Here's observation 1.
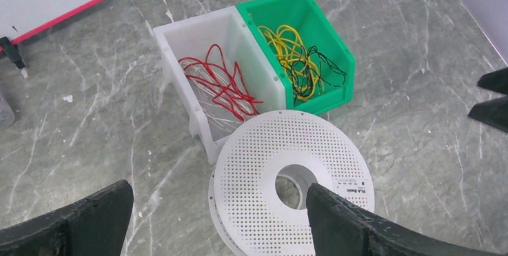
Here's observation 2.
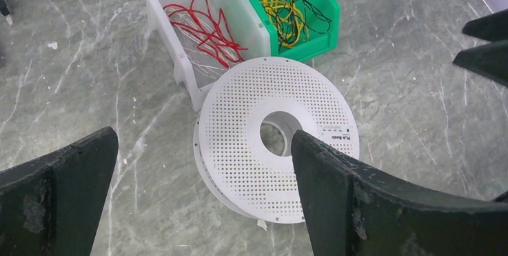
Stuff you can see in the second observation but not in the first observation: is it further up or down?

Down.

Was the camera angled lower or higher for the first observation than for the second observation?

Higher.

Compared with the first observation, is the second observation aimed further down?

Yes.

